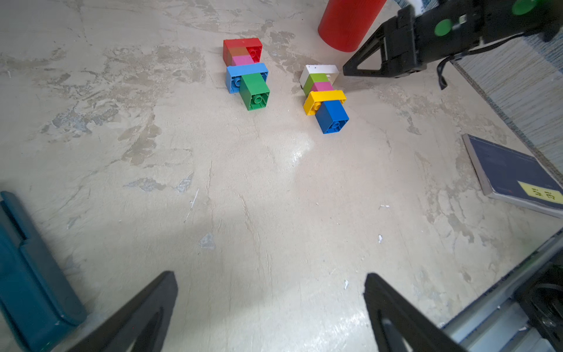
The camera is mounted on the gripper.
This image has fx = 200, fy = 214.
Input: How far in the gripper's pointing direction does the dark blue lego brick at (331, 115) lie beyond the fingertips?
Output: about 9.5 in
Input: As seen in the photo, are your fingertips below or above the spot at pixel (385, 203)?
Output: below
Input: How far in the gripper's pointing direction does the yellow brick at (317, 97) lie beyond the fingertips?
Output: about 10.4 in
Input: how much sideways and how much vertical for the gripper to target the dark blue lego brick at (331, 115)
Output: 3.5 in right, 0.9 in up
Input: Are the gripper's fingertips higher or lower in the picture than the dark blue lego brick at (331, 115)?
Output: lower
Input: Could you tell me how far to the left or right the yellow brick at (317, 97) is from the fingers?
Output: 2.8 in right
